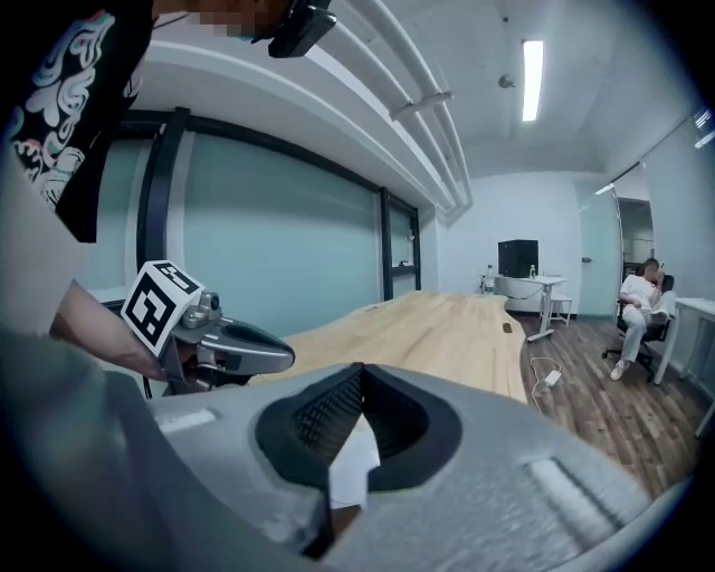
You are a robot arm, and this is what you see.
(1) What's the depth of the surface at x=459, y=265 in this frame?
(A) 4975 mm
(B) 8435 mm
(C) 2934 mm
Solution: C
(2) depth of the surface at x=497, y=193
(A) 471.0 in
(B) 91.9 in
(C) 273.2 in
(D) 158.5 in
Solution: B
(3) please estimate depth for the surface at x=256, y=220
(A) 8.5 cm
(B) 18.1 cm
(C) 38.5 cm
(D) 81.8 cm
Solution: D
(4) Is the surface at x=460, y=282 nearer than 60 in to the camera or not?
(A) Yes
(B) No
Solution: B
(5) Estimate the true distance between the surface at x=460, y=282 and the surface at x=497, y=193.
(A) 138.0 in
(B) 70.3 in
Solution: B
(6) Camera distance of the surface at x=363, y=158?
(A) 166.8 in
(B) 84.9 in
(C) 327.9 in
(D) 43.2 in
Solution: D
